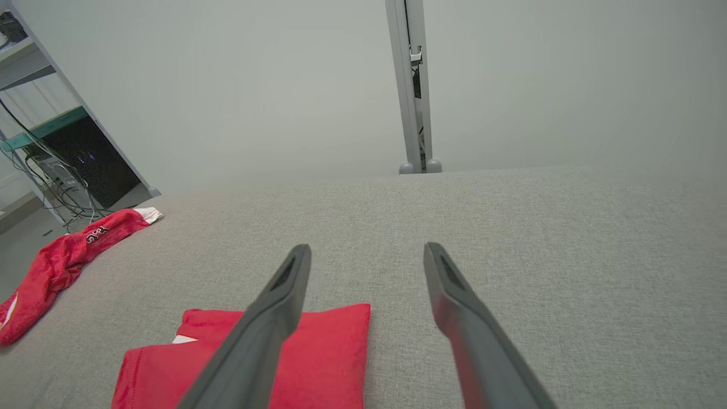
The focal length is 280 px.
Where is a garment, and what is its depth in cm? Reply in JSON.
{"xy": [74, 249], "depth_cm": 44.9}
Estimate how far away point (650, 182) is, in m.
0.340
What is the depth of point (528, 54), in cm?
53.5
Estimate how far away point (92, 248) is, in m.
0.467
